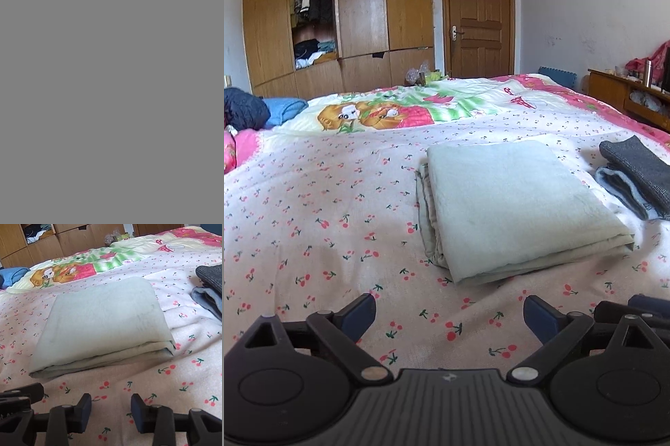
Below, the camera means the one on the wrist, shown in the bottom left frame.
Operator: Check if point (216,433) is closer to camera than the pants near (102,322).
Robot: Yes.
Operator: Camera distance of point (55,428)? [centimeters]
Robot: Roughly 6.6 centimeters.
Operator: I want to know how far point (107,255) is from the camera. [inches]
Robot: Roughly 34.2 inches.
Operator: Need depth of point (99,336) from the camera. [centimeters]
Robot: Roughly 24.0 centimeters.
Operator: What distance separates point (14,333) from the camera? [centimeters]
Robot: Roughly 37.5 centimeters.
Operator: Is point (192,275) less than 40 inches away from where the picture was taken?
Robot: Yes.
